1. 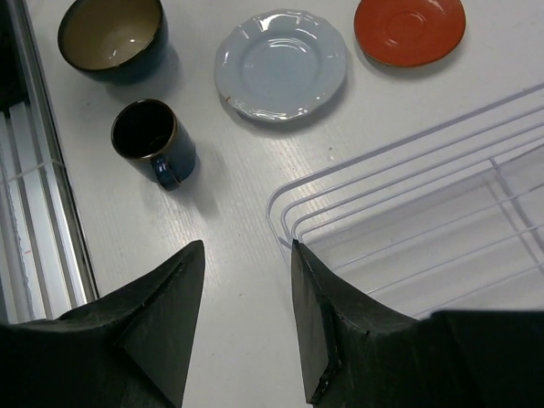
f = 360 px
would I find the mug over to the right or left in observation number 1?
Left
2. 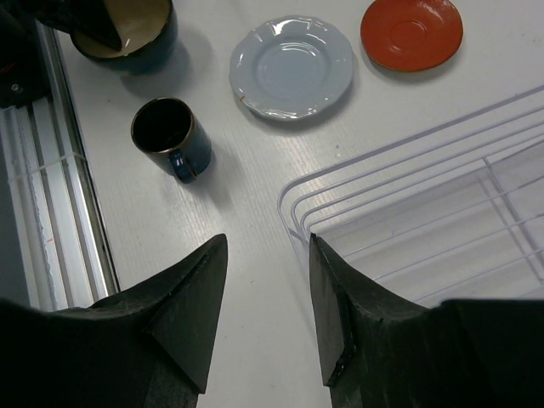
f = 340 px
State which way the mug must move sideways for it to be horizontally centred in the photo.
Right
